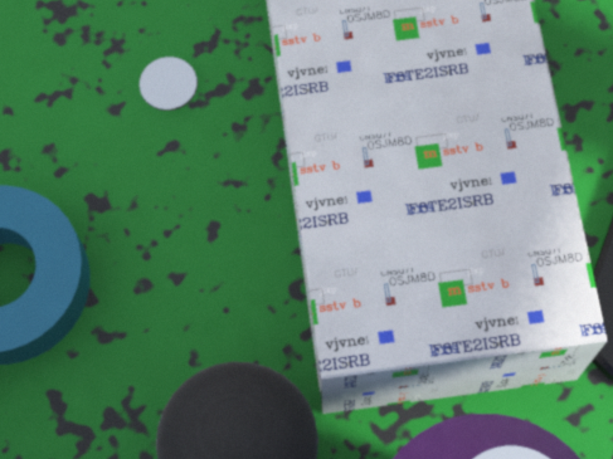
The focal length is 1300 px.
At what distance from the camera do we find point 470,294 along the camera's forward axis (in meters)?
0.44

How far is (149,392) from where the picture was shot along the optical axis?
0.49 m

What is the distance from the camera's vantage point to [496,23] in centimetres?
47.4

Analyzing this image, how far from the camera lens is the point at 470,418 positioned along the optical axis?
1.198ft

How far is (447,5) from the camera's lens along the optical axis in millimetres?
476

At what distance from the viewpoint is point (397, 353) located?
43.4 cm

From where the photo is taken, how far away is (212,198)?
517 mm

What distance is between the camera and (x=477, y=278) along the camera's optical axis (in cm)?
44.2

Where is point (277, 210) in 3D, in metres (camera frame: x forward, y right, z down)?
(0.515, -0.011, -0.007)

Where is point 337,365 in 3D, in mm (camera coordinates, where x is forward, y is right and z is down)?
(433, 10, 45)

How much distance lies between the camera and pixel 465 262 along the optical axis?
17.47 inches
